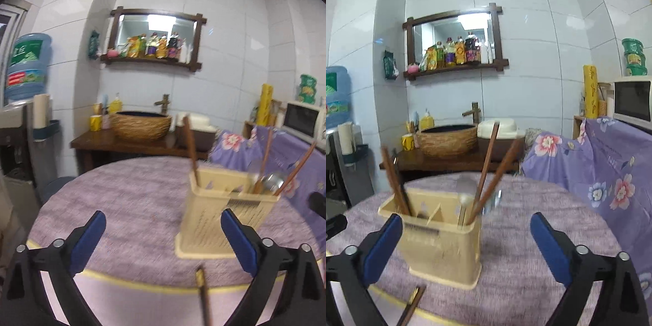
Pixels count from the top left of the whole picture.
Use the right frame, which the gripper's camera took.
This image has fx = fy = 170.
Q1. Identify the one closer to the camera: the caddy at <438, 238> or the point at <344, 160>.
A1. the caddy at <438, 238>

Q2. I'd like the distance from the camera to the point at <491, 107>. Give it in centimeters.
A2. 118.9 centimeters

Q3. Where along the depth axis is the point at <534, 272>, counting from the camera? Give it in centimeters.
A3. 26.3 centimeters

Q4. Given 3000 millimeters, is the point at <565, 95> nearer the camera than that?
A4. yes

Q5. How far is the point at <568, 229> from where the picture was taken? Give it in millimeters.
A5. 360 millimeters

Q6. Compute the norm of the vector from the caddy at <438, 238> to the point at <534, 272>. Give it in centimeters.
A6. 19.9 centimeters

